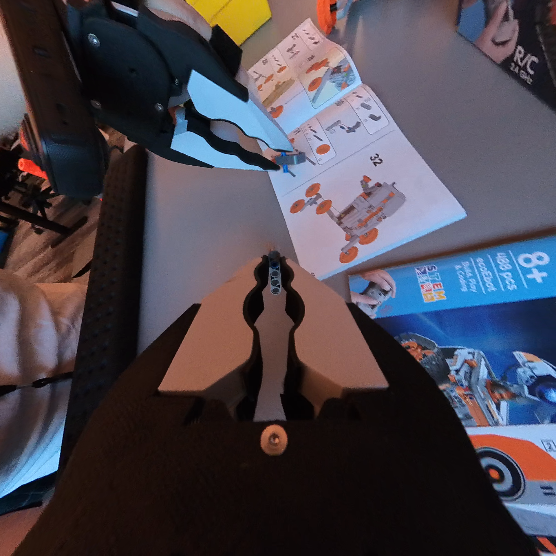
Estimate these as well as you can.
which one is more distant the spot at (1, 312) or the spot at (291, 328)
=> the spot at (1, 312)
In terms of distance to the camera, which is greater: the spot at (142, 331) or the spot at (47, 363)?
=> the spot at (47, 363)
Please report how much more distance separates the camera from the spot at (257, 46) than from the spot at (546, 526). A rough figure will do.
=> 27 centimeters
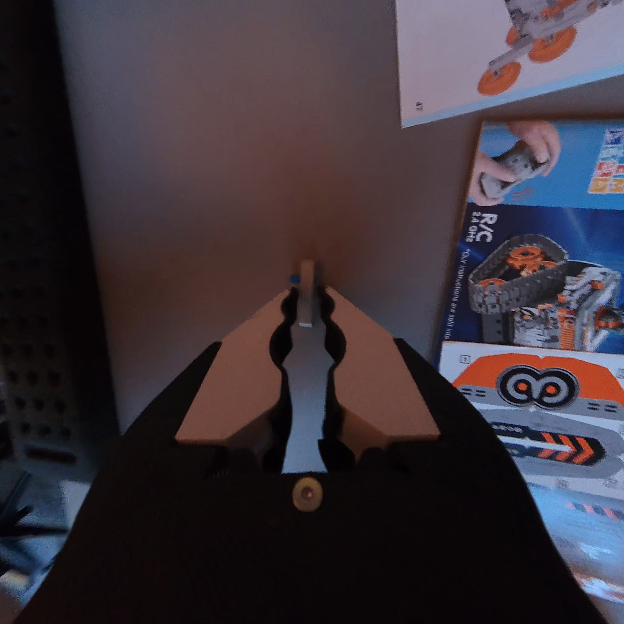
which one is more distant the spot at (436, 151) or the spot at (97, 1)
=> the spot at (97, 1)
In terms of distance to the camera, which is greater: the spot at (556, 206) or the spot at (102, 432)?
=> the spot at (102, 432)
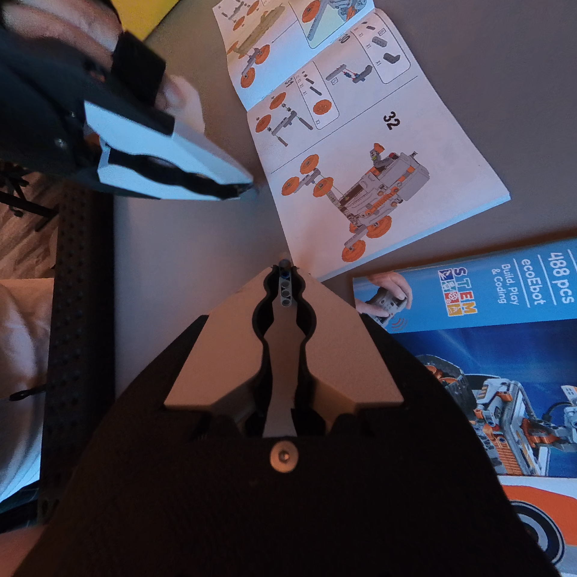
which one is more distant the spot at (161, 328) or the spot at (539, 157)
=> the spot at (161, 328)
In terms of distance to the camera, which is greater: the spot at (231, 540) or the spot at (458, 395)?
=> the spot at (458, 395)
